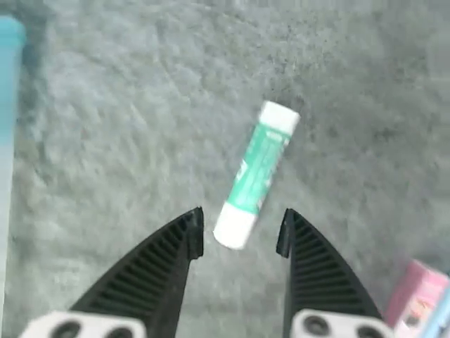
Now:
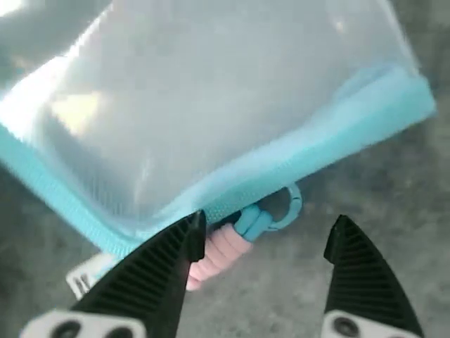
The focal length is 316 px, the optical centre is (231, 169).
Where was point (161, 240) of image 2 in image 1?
on the gripper
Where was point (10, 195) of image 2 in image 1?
out of view
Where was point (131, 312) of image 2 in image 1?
on the gripper
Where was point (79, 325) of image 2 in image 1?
on the gripper
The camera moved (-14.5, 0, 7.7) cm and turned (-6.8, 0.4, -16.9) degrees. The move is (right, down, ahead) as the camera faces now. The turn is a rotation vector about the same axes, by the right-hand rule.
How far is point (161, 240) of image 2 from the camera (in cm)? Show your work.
Match in image 1: it moves with the camera, so can't triangulate
Depth ~ 10.8 cm
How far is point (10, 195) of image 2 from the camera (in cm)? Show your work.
Match in image 1: out of view, so can't triangulate
Depth ~ 13.4 cm
